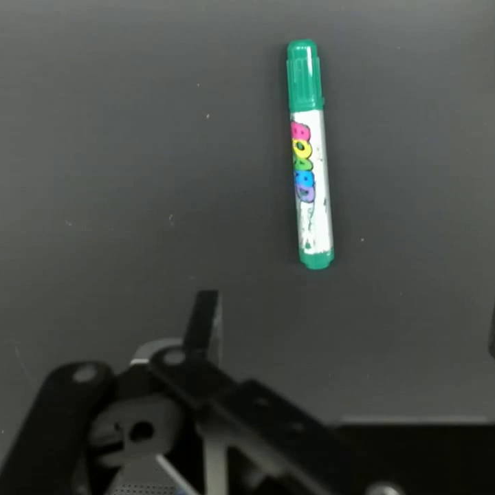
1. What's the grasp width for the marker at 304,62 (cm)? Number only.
1.7
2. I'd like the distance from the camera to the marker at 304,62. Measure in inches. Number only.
9.9
